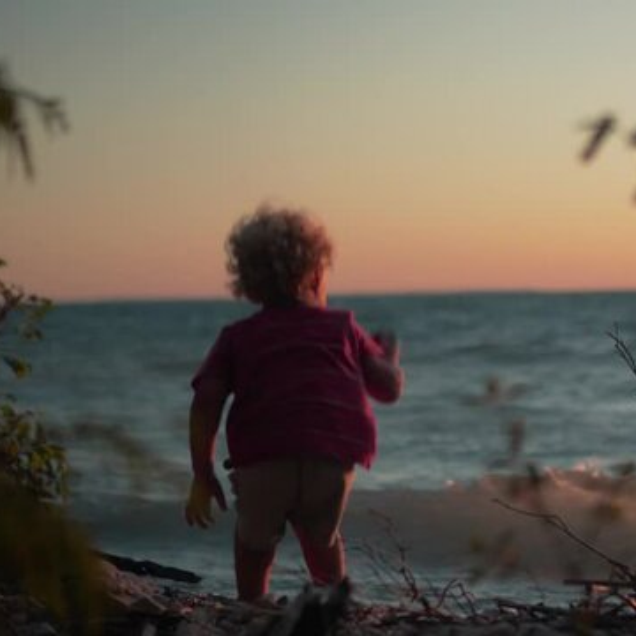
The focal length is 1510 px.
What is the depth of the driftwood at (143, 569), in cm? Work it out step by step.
Endpoints: (104, 560), (202, 578)
Physical span ≈ 33.6 cm
Span in pixels = √((202 - 104)² + (578 - 560)²) = 100 px
Distance from the camera = focal length · physical span / span in pixels = 1510 · 33.6 / 100 = 507.4 cm
